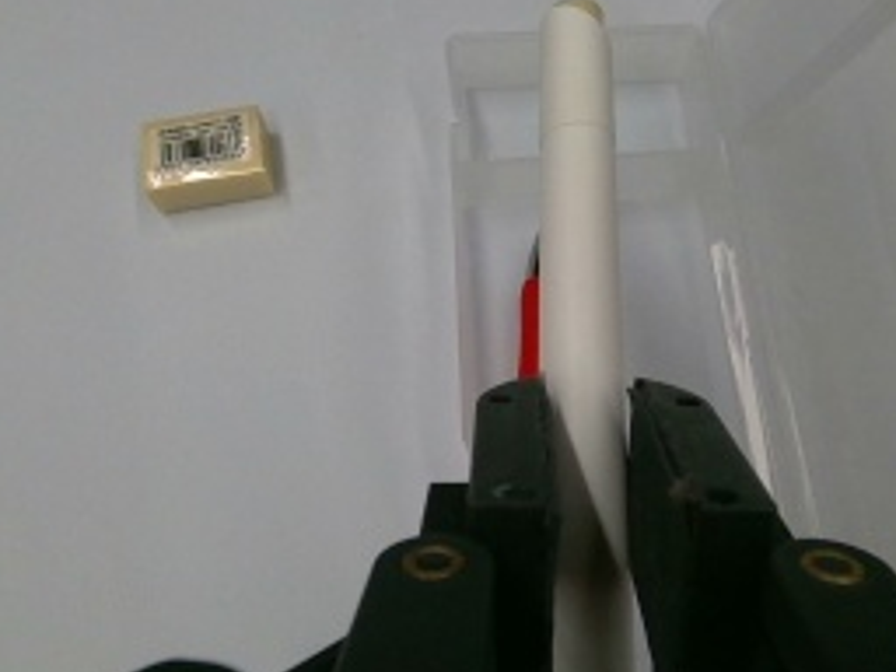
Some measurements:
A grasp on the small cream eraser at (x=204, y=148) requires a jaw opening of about 3.4 centimetres.
